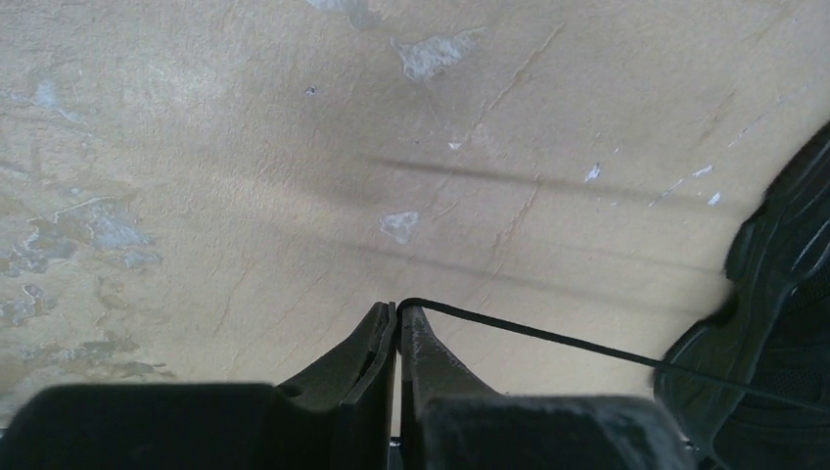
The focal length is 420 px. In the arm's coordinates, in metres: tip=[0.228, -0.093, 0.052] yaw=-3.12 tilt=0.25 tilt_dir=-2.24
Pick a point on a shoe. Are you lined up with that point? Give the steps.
Shoe: at (779, 250)
Where the gripper would land: (387, 235)
Gap right in the image ~ 0.185 m
Gap up in the image ~ -0.013 m
Image right, in the arm's axes = (cos(yaw), sin(yaw)) = (cos(-3.12), sin(-3.12)) = (-1.000, -0.022)
Image up, in the arm's axes = (-sin(yaw), cos(yaw)) = (0.022, -1.000)
Move = gap right * image right + gap up * image up = 0.185 * (-1.000, -0.022) + (-0.013) * (0.022, -1.000) = (-0.185, 0.009) m
Target = tip + move = (0.228, -0.093) + (-0.185, 0.009) = (0.043, -0.084) m
Length of the move = sqrt((-0.185)**2 + 0.009**2) = 0.185 m
Lined up (within 0.02 m)? 0.185 >= 0.02, so no
